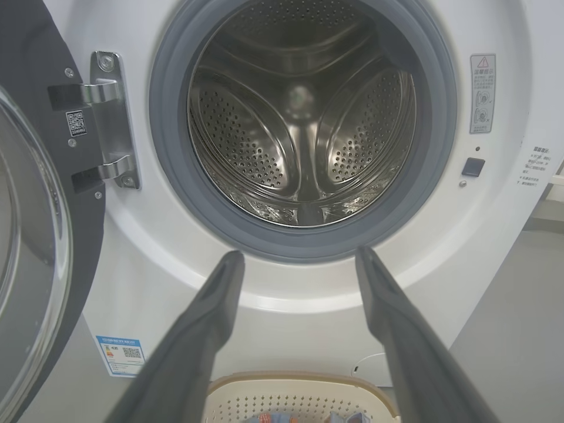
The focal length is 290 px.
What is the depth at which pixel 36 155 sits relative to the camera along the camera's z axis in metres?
0.168

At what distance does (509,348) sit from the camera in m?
0.646

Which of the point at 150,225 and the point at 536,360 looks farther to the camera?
the point at 536,360

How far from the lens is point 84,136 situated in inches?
10.83

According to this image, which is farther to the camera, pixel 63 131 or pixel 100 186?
pixel 100 186

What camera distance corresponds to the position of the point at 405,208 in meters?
0.357

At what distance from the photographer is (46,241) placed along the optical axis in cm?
19.4

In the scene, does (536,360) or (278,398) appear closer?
(278,398)

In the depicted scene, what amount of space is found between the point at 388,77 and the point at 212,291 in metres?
0.631

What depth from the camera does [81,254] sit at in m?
0.292

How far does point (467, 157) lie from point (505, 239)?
13.1cm

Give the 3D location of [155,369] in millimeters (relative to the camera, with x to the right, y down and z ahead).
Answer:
(-28, 35, 64)

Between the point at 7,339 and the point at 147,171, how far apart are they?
19.7 cm

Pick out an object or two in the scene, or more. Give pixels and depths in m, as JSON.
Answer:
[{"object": "metal hinge", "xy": [111, 120], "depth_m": 0.307}]

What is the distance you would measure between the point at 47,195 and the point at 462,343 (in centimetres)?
80.6

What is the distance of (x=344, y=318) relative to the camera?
42.4 cm

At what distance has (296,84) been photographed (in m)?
0.615

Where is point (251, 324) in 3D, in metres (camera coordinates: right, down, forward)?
(-0.045, 0.170, 0.432)
